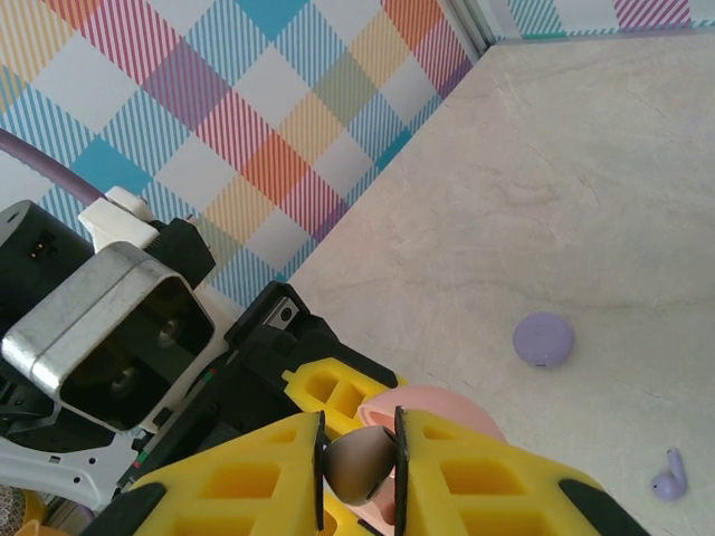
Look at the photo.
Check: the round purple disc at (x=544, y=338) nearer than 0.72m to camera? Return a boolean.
true
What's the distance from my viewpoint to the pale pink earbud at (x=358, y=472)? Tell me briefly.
The depth of the pale pink earbud at (x=358, y=472) is 0.083m.
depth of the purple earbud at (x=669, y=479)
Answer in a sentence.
The purple earbud at (x=669, y=479) appears at a camera distance of 0.281m.
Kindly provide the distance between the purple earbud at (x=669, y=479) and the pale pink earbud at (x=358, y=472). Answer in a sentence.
Measured in 3D, the distance from the purple earbud at (x=669, y=479) to the pale pink earbud at (x=358, y=472) is 0.301m.
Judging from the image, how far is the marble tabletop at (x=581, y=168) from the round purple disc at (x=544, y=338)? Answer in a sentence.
The distance of the marble tabletop at (x=581, y=168) from the round purple disc at (x=544, y=338) is about 0.216m.
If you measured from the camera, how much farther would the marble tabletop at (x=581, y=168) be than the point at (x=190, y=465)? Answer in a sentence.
The marble tabletop at (x=581, y=168) sits deeper in the scene than the point at (x=190, y=465), by 0.409m.
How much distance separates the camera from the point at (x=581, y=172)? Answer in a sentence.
The z-distance from the camera to the point at (x=581, y=172) is 0.473m.
